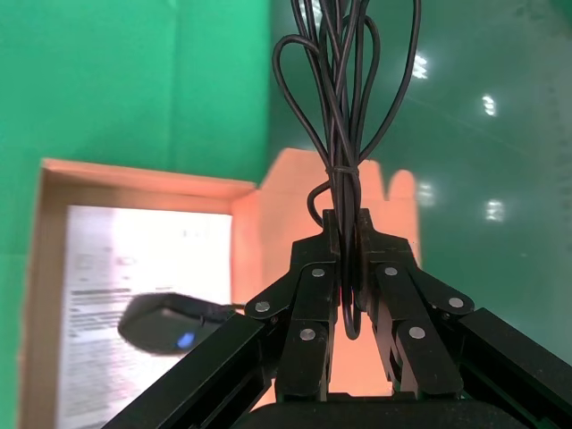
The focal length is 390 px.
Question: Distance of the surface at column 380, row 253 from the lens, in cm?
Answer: 12.2 centimetres from the camera.

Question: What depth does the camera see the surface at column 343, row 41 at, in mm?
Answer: It's roughly 128 millimetres from the lens.

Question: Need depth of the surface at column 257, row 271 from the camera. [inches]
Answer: About 15.4 inches from the camera.

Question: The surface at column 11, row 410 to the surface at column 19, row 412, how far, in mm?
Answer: Straight line: 8 millimetres.

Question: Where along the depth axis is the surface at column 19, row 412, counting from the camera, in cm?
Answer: Roughly 31.7 centimetres.

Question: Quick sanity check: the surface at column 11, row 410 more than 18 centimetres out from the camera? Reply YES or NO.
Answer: YES

